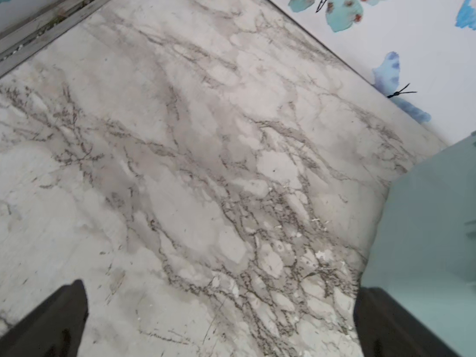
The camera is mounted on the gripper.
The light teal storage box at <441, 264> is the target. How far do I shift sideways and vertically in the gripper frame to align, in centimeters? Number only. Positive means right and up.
17.0, -9.4
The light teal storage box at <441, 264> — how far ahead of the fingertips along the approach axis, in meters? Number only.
0.094
